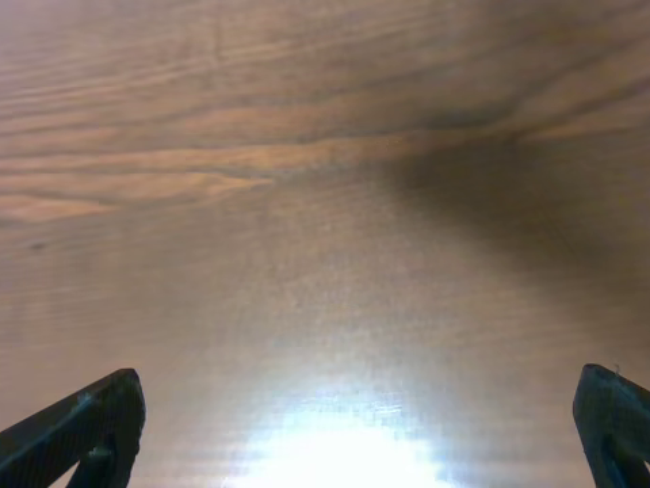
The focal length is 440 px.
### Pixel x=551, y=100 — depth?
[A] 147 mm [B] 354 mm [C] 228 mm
[C]

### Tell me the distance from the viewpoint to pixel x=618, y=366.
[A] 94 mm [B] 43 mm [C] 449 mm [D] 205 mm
[D]

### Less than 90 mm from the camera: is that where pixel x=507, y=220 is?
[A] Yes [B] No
[B]

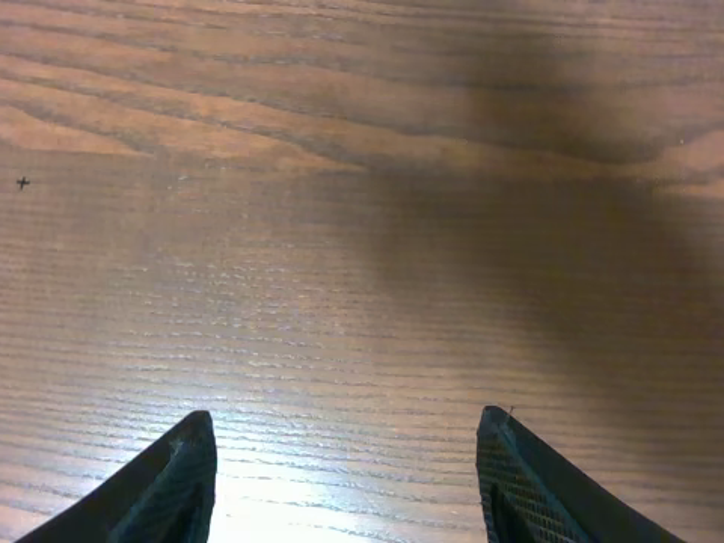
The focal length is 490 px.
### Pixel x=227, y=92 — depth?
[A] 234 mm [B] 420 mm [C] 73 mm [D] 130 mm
[A]

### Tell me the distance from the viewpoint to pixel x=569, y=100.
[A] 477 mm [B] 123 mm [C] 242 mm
[C]

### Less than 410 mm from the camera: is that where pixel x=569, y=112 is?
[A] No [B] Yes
[B]

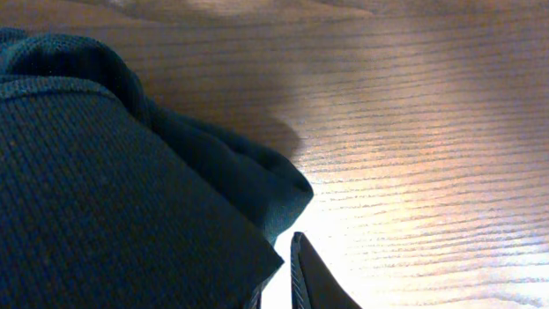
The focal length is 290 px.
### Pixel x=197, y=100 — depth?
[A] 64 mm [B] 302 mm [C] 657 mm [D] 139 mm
[D]

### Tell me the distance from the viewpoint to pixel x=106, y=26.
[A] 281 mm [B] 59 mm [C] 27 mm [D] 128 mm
[D]

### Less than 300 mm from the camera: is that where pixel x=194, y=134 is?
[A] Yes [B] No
[A]

